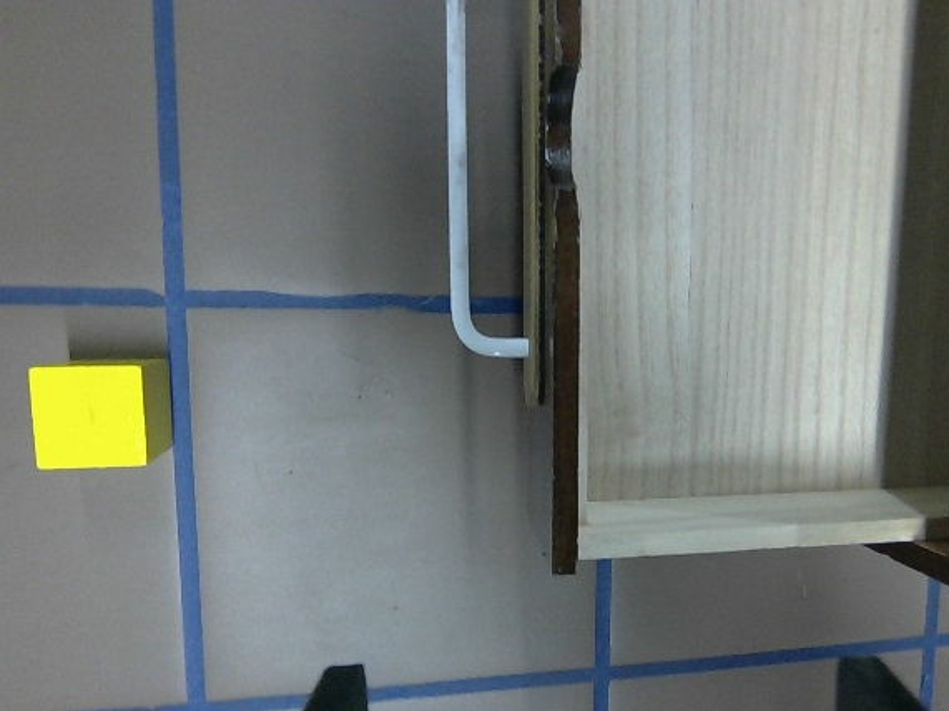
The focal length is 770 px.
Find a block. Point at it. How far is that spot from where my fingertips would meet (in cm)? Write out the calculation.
Where the fingertips would meet: at (595, 677), depth ≈ 16.0 cm
Block: at (102, 411), depth ≈ 37.6 cm
Forward = object depth - fingertip depth = 37.6 - 16.0 = 21.6 cm
Right of the fingertips ≈ -22.6 cm
Down from the fingertips ≈ -5.2 cm
Straight-line distance = √(forward² + right² + down²) = √(21.6² + (-22.6)² + (-5.2)²) = 31.7 cm
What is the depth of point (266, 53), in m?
0.414
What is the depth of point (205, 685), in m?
0.453
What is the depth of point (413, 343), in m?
0.451
